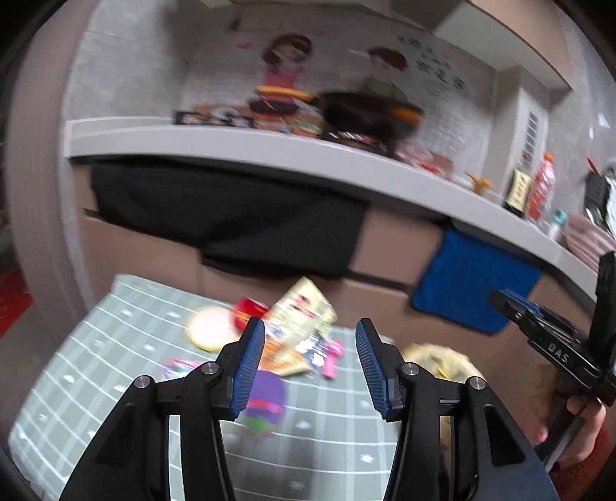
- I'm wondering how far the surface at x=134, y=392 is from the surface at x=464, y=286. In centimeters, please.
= 53.5
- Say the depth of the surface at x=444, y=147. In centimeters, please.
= 78.4
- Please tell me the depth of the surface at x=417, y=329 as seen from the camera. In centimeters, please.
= 48.7
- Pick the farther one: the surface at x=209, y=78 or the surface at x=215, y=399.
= surface at x=209, y=78
